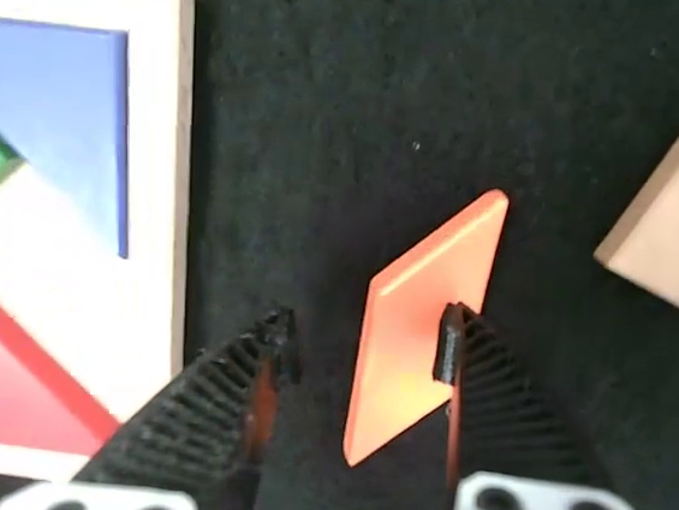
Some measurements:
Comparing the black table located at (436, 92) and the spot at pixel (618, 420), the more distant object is the spot at pixel (618, 420).
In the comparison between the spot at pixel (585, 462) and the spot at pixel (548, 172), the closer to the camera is the spot at pixel (585, 462).
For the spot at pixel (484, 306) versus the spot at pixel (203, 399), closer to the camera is the spot at pixel (203, 399).
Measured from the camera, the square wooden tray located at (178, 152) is 0.114 m away.
